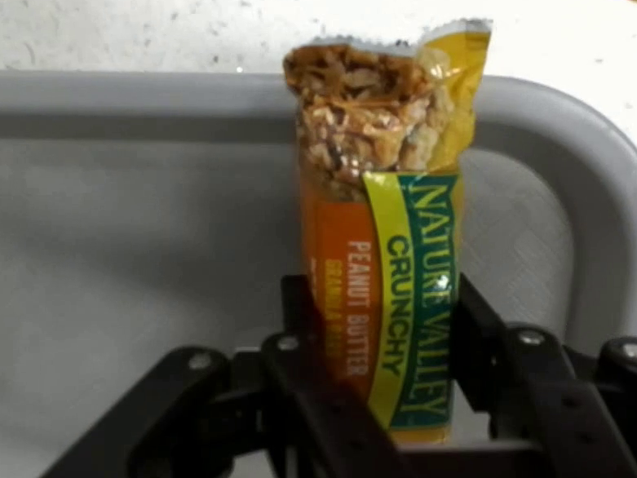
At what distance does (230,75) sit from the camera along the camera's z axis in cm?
16.1

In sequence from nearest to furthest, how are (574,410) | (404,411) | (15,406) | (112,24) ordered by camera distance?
(574,410) < (404,411) < (112,24) < (15,406)

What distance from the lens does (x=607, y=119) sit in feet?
0.539

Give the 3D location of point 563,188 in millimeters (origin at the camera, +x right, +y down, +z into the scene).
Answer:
(70, -14, 180)

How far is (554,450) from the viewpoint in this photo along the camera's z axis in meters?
0.087

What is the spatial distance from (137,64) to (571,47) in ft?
0.411

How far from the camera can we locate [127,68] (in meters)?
0.176

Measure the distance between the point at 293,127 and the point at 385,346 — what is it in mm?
67

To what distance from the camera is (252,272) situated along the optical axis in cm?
18.9

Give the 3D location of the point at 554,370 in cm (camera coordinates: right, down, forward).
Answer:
(4.2, 2.4, 11.2)

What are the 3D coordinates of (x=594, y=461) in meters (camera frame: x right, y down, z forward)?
(0.037, 0.030, 0.084)

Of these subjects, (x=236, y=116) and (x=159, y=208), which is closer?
(x=236, y=116)

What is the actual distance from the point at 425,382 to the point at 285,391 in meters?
0.056

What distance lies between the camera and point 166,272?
0.189 metres

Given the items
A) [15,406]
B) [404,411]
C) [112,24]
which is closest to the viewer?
[404,411]

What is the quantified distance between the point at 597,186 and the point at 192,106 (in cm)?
11.3

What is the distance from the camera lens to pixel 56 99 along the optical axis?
16.0cm

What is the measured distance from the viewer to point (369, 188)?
14.0 cm

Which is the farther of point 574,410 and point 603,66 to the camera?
point 603,66

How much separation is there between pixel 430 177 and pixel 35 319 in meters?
0.138

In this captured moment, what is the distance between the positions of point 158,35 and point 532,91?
0.347ft

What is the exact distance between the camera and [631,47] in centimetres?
17.6
